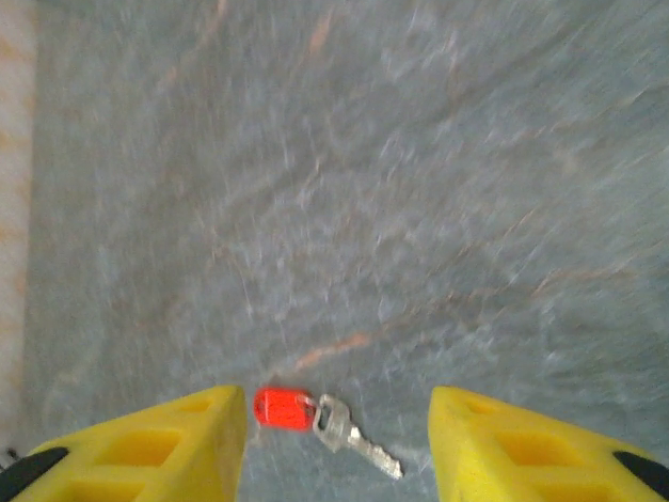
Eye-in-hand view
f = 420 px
Distance of the key at pixel [338, 430] relative to point [649, 187] (mm)?
=> 166 millimetres
camera to the key at pixel [338, 430] distance pls
Measure in mm.
=> 207 millimetres
How big is the depth gap between point [333, 408] and point [433, 369] (mm)?
=> 34 millimetres
which is nearer, point [54, 198] or point [428, 471]
=> point [428, 471]
What is the distance between the camera and point [649, 187] (mm)?
=> 132 millimetres
Checking: how far is point [519, 163] from my camera right now (mm)?
=> 159 millimetres
Work out how far point [635, 355] is from the camera's viewpoint. Measure in mm.
=> 133 millimetres
